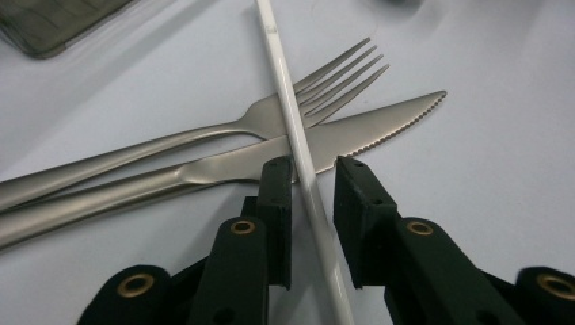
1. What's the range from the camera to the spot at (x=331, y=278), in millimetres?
Its depth is about 101 millimetres.
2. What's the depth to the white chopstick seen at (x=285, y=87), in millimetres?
The depth is 135 millimetres.
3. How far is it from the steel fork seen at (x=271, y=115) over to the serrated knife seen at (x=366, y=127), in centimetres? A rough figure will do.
Looks like 4 centimetres.
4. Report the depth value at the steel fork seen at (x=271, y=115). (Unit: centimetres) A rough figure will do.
Roughly 13 centimetres from the viewpoint.
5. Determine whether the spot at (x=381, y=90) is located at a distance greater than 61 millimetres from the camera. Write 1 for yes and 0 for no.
1
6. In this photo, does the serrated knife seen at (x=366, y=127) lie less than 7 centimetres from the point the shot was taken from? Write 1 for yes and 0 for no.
0
